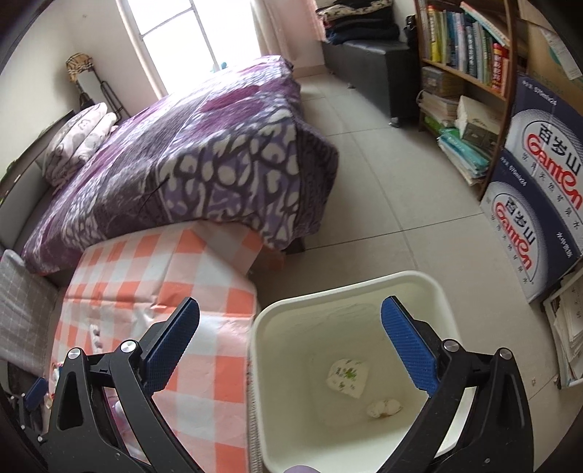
what is distance of the spot at x=233, y=409 to the camera
Give it in inches.
Approximately 7in.

Length of the straight line joining the spot at x=344, y=285 and the spot at x=396, y=66 in inches?
Approximately 33in.

Which one is deeper in the image, the spot at x=378, y=57 or the spot at x=213, y=412?
It would be the spot at x=378, y=57.

What depth does the camera see the spot at x=239, y=348 at in inches?
9in, roughly.

What's the length of the vector from the spot at x=233, y=409 to the spot at x=239, y=348 in inches?
I'd say 3in.

Please estimate how far the spot at x=213, y=412 lies from the spot at x=378, y=57. Give it in inches.
approx 45in

Estimate the distance between the camera and the spot at x=334, y=84. Give it in inches.
57in, roughly.

